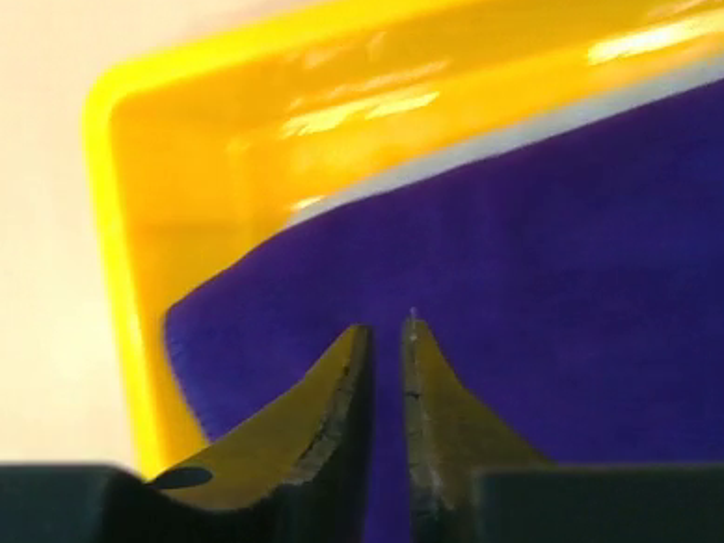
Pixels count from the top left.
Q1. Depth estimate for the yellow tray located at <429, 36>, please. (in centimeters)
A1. 19.8

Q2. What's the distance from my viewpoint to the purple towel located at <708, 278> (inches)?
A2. 7.1

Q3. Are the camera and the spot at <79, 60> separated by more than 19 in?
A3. no

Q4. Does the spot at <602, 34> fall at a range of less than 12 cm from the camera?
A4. no

